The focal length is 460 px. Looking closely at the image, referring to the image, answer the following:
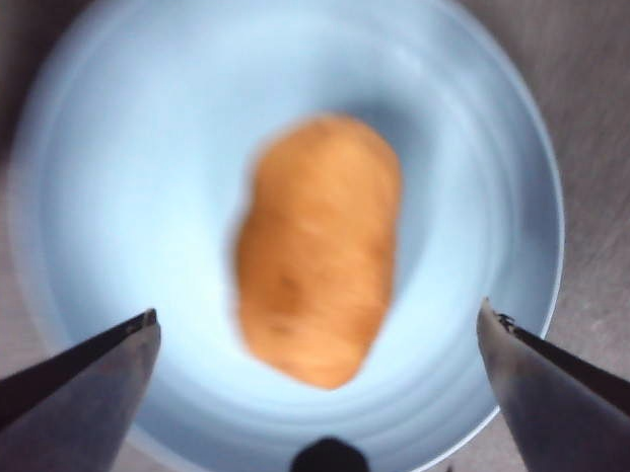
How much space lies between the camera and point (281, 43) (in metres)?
0.180

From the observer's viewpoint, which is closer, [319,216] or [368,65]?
[319,216]

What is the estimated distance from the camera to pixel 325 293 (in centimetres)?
14.4

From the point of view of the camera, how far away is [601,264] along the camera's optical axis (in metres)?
0.189

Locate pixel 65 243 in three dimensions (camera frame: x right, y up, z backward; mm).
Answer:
(-100, -3, -187)

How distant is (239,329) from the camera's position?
16.7 centimetres

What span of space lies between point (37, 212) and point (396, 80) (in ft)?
0.489

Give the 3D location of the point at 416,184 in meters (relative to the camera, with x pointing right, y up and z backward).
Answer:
(0.041, 0.021, -0.186)

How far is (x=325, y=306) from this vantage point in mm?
145

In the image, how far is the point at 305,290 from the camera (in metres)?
0.146

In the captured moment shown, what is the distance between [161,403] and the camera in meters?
0.198

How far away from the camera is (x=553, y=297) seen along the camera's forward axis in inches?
6.70

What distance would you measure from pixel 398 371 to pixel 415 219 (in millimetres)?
66

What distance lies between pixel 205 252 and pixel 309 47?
9.5 centimetres

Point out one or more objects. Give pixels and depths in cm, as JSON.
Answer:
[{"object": "plate", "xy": [91, 194], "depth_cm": 18.9}, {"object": "potato", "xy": [318, 249], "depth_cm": 14.4}]

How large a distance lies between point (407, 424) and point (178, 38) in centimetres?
18.2

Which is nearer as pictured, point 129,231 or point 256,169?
point 256,169

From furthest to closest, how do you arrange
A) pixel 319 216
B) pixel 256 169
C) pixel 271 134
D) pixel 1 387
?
pixel 271 134 → pixel 256 169 → pixel 319 216 → pixel 1 387
